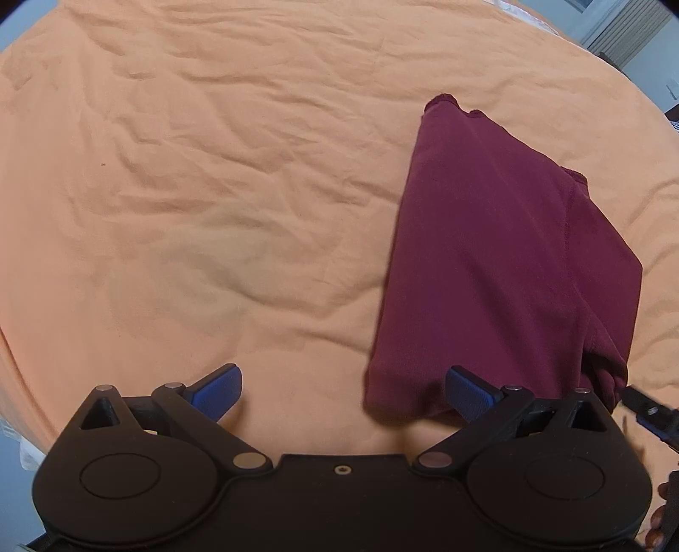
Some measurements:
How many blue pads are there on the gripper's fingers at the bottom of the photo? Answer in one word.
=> Two
Can you tell if the orange bedsheet @ column 191, row 191 is more than 40 cm away from the camera? Reply YES or NO.
=> NO.
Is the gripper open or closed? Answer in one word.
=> Open
Does the garment @ column 501, row 272 sit beyond the 30 cm mark from the camera? Reply YES or NO.
=> NO.
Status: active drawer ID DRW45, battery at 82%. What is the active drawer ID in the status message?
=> The active drawer ID is DRW45.
Which is further off, the spot at pixel column 491, row 78 or the spot at pixel column 228, row 234?
=> The spot at pixel column 491, row 78.
Give me the depth of the spot at pixel column 403, row 110. Report lengths in cm. A rough figure will do.
=> 27 cm.
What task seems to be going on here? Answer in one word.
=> Folding
